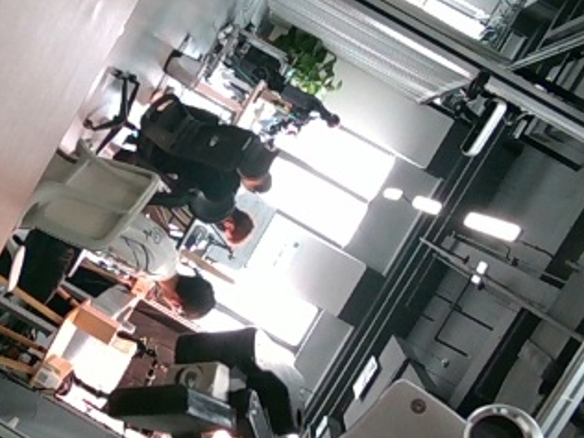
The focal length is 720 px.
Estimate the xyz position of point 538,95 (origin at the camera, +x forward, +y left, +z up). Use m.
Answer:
(1.374, -0.442, 0.225)

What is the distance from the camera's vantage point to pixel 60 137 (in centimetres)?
145.4

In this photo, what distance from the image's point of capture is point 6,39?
968 millimetres

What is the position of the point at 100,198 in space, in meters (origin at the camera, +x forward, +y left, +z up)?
(2.029, 0.556, 0.059)

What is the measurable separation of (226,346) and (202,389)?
0.04 m

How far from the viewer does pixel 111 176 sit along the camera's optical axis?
6.836ft

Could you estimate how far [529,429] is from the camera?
0.30 metres

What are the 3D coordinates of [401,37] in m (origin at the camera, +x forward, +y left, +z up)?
(1.389, -0.202, 0.341)

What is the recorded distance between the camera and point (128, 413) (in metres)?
0.27

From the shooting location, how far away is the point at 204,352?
0.33m

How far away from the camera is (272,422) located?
32.4 centimetres

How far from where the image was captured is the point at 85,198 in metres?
2.02

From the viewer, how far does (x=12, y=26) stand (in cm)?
96.7
